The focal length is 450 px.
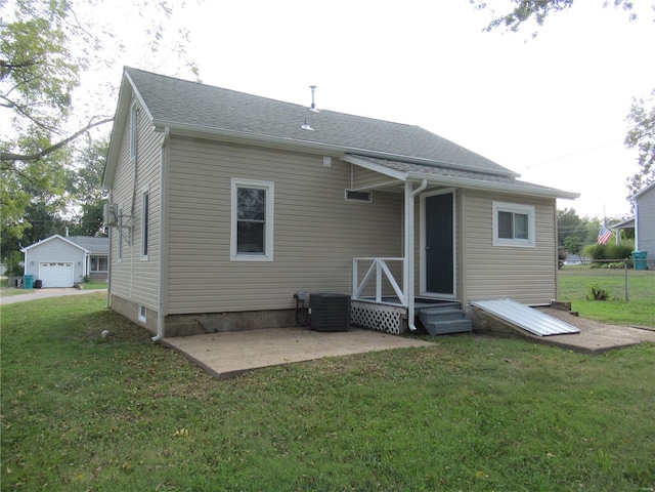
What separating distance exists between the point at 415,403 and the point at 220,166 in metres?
5.37

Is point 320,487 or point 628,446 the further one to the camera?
point 628,446

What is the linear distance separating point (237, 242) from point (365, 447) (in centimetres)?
540

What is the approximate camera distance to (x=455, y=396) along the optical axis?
423cm

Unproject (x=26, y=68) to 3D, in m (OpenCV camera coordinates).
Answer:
(-8.57, -5.05, 12.79)

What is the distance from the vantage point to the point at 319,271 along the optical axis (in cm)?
871

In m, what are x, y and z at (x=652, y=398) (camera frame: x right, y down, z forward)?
(3.05, 1.43, 4.22)

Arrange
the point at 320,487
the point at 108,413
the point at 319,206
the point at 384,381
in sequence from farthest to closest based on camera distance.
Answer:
the point at 319,206, the point at 384,381, the point at 108,413, the point at 320,487

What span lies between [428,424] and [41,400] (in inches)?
141

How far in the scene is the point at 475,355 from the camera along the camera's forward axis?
19.5 feet

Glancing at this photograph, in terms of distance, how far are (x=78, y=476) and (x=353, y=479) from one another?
173 centimetres

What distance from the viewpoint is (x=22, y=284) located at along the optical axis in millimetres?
31531

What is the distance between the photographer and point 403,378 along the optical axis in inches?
189

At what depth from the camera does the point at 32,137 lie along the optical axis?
50.0 ft

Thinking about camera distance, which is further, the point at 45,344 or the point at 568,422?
the point at 45,344

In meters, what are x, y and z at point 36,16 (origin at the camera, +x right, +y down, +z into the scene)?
(-7.85, -6.16, 12.12)

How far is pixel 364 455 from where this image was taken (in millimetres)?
3084

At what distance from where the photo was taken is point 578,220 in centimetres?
7094

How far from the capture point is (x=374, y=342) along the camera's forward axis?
22.2ft

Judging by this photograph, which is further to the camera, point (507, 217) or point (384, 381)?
point (507, 217)

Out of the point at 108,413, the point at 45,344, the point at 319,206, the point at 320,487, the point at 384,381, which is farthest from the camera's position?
the point at 319,206

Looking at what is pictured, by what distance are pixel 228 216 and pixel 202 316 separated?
5.76ft

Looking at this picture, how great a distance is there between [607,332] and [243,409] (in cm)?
649
